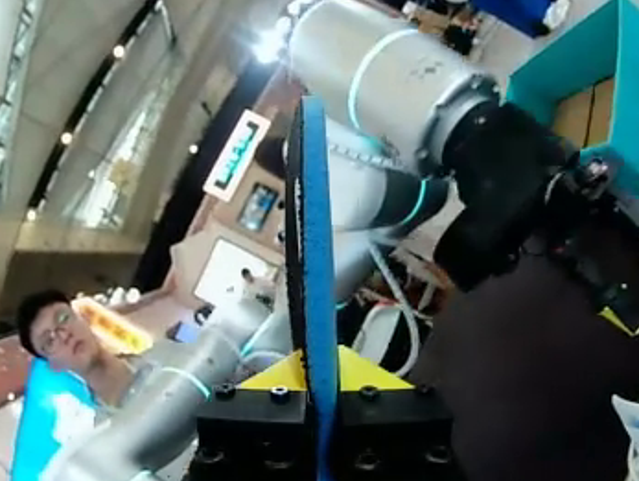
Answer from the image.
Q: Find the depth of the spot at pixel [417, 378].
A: 0.875 m
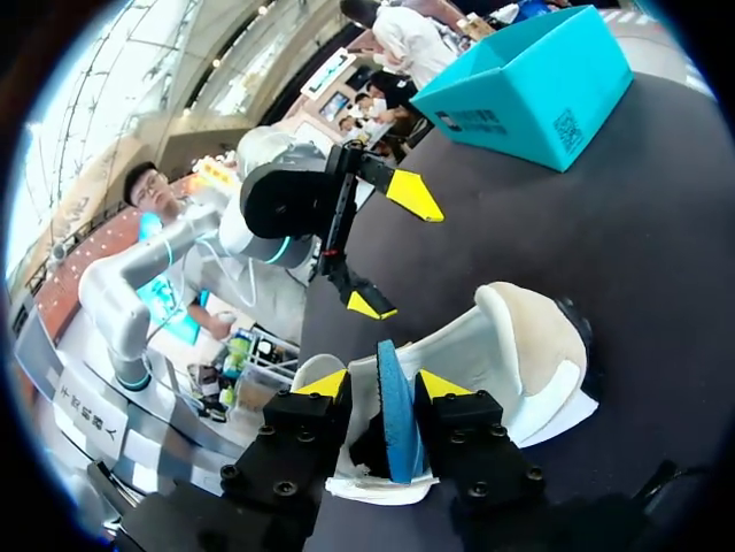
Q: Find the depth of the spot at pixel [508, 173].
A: 0.288 m
